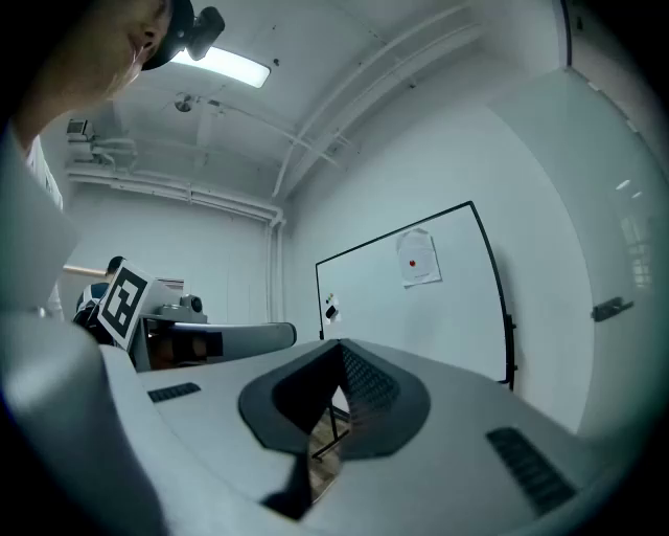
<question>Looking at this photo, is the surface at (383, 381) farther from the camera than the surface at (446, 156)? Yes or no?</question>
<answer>no</answer>
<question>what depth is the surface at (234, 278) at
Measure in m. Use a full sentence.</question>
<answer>Seen from the camera, the surface at (234, 278) lies at a depth of 1.86m.</answer>
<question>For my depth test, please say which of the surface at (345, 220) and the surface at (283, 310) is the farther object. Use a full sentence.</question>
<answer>Of the surface at (345, 220) and the surface at (283, 310), the more remote from the camera is the surface at (283, 310).</answer>
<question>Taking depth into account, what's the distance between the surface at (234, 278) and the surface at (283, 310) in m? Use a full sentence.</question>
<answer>As the crow flies, the surface at (234, 278) to the surface at (283, 310) is 0.80m.</answer>
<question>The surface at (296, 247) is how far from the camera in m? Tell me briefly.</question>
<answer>From the lens, the surface at (296, 247) is about 2.39m away.</answer>
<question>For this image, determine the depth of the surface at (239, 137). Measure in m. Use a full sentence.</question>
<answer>In camera coordinates, the surface at (239, 137) has a depth of 1.66m.</answer>
